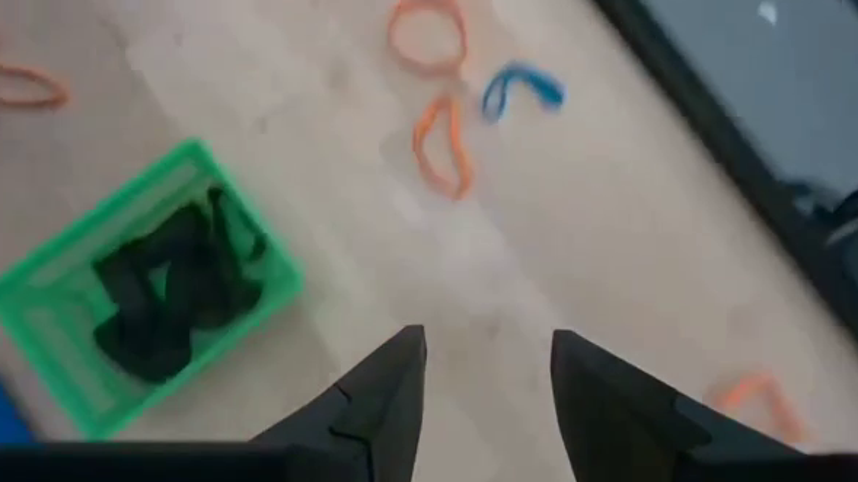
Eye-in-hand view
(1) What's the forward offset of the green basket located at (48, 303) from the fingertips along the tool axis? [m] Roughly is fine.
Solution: Roughly 0.17 metres.
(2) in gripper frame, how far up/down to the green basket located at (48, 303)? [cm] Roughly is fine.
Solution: Down by 7 centimetres.
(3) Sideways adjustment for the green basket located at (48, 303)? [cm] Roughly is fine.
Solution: Left by 26 centimetres.
